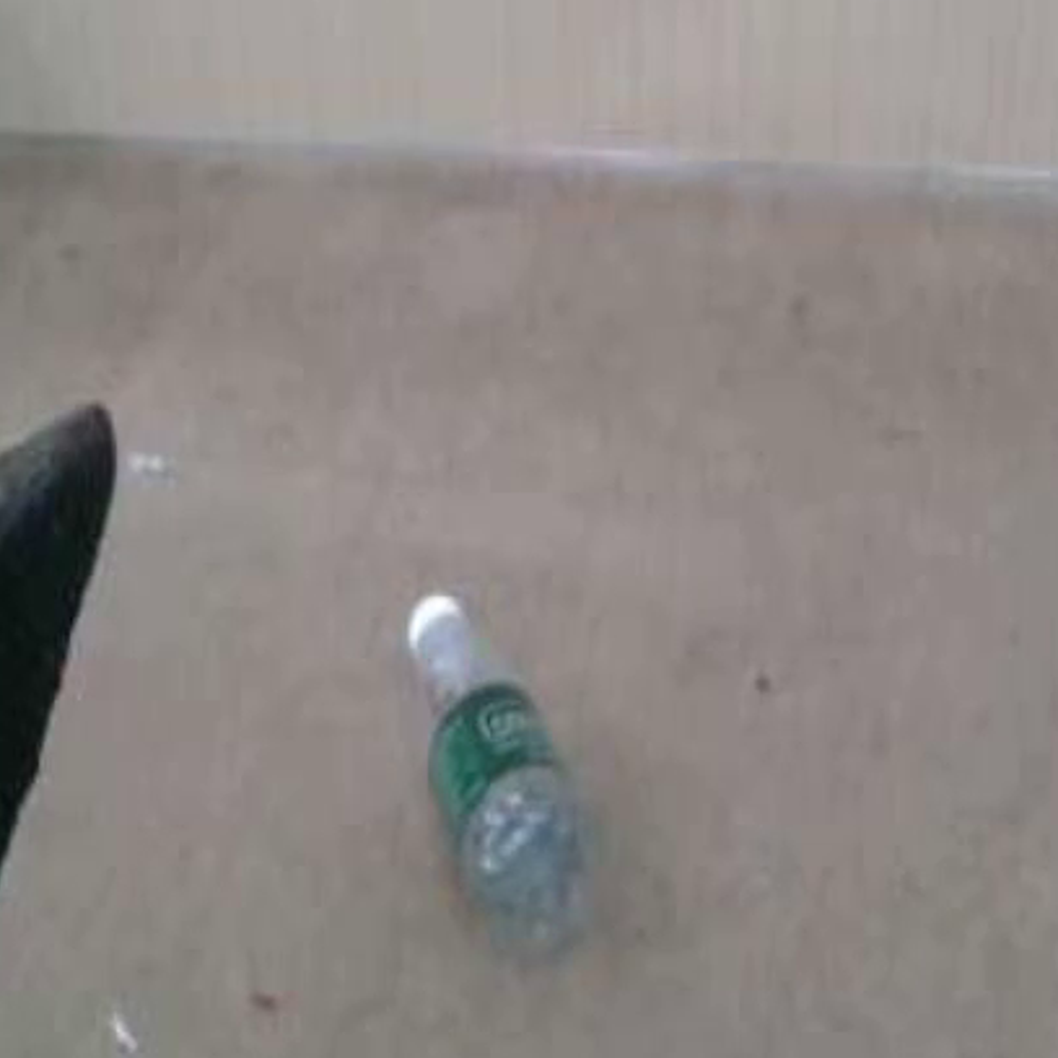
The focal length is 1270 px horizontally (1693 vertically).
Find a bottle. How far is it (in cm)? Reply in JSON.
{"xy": [504, 797], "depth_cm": 52.8}
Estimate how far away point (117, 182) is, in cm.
116.8
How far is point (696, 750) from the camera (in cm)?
63.2
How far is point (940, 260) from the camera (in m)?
0.999
